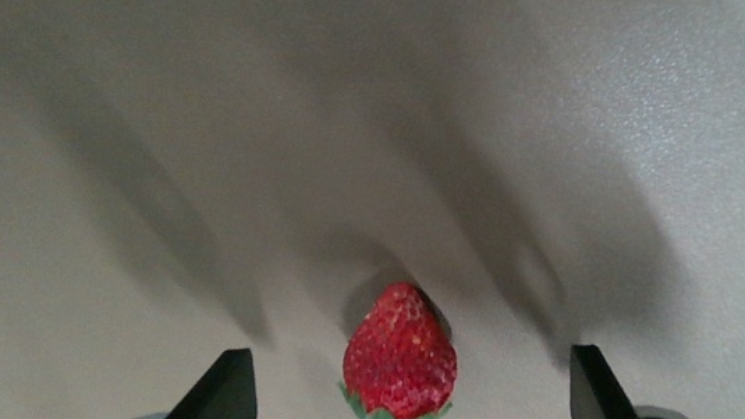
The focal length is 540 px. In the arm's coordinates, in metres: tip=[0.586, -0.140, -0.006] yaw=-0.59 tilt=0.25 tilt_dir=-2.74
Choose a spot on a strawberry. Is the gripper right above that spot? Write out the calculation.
Strawberry: at (398, 358)
Going straight down, the gripper lands at: (413, 372)
Error right in the picture: about 0.001 m
Error up in the picture: about 0.021 m
Picture right, in the arm's axes = (cos(yaw), sin(yaw)) = (cos(-0.59), sin(-0.59)) = (0.831, -0.556)
Picture up, in the arm's axes = (-sin(yaw), cos(yaw)) = (0.556, 0.831)
Move = error right * picture right + error up * picture up = 0.001 * (0.831, -0.556) + 0.021 * (0.556, 0.831) = (0.013, 0.017) m
New position = tip + move = (0.586, -0.140) + (0.013, 0.017) = (0.599, -0.123) m
Distance to move = sqrt(0.013^2 + 0.017^2) = 0.021 m
Lined up (within 0.02 m)? 0.021 >= 0.02, so no
